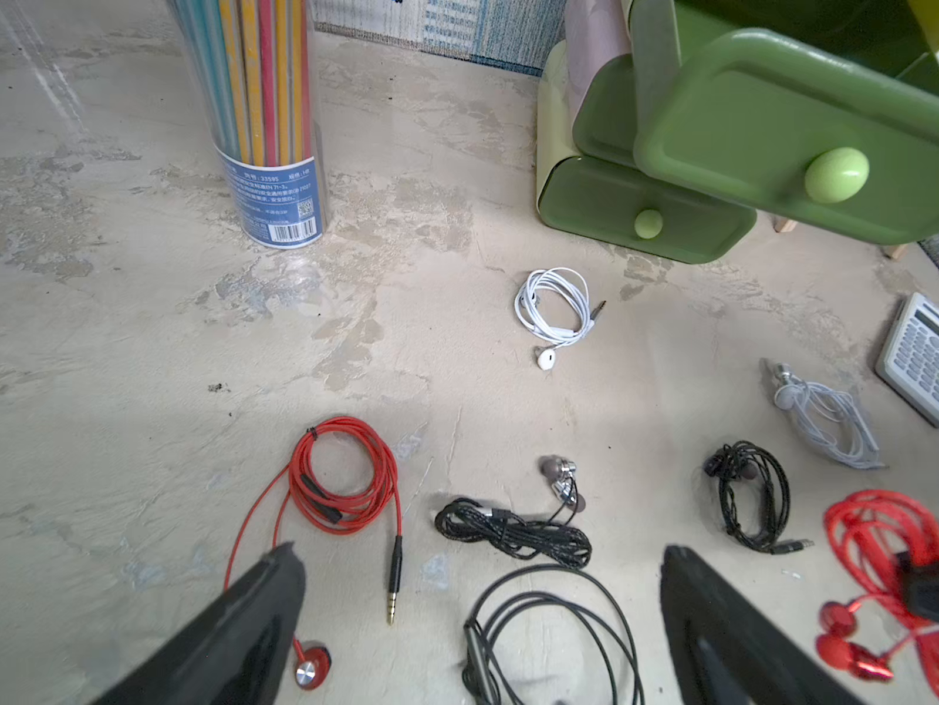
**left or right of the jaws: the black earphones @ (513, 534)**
right

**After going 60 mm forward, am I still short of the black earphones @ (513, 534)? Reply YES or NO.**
YES

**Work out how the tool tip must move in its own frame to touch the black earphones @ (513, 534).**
right: 15 mm, down: 109 mm and forward: 96 mm

